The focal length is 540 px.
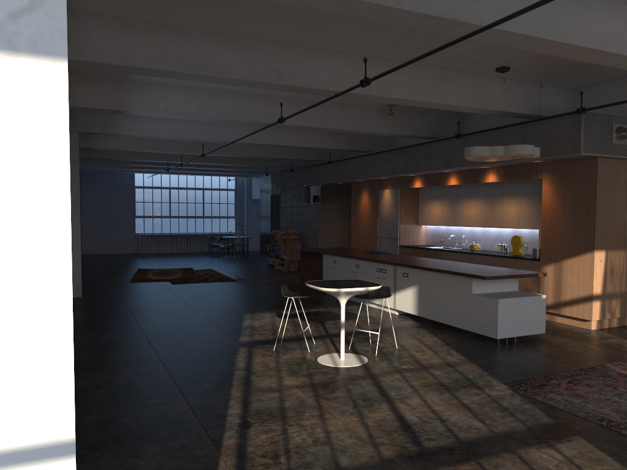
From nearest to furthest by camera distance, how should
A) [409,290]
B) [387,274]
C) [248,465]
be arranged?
1. [248,465]
2. [409,290]
3. [387,274]

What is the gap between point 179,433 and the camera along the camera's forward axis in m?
4.40

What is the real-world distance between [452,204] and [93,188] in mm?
17136

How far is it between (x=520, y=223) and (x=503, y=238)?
2.66ft

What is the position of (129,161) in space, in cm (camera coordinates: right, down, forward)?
(-715, -294, 1872)

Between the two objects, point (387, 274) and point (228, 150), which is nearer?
point (387, 274)

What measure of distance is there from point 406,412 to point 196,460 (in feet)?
6.29

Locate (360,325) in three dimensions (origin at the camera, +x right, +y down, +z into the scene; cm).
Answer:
(38, 127, 874)

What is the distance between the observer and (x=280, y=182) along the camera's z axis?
19.4 meters

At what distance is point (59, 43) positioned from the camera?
828 millimetres

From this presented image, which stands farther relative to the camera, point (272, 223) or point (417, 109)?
point (272, 223)

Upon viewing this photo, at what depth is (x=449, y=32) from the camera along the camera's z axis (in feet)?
16.3

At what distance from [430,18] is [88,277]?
13.2 metres

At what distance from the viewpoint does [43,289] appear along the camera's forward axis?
837mm

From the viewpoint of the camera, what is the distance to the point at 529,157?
26.4ft

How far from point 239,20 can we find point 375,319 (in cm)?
527

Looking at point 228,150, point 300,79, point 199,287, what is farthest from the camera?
point 228,150

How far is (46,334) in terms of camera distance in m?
0.84

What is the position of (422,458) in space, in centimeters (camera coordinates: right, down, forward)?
(63, 156, 398)

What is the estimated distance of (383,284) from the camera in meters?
10.0

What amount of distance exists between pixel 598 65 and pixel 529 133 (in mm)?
1444

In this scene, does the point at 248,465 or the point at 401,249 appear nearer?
the point at 248,465

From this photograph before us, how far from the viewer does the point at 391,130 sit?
11179 mm
